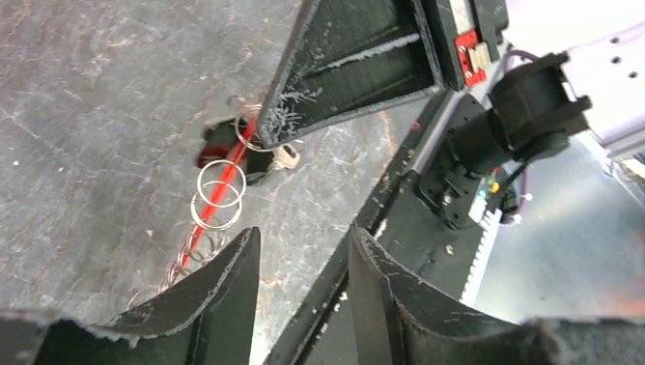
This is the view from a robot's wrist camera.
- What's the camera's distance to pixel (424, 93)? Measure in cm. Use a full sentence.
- Pixel (424, 93) is at a depth of 16.7 centimeters.
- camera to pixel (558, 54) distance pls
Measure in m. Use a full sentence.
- Pixel (558, 54) lies at roughly 0.385 meters from the camera.
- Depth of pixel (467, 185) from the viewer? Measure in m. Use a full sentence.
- In camera coordinates, pixel (467, 185) has a depth of 0.485 meters.
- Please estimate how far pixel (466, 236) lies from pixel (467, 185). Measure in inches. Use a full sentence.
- distance from pixel (466, 236) to pixel (467, 185) is roughly 2.4 inches
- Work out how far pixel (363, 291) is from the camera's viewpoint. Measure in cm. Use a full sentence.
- From the lens, pixel (363, 291) is about 10.4 centimeters away.
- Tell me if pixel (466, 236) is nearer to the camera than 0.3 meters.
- No
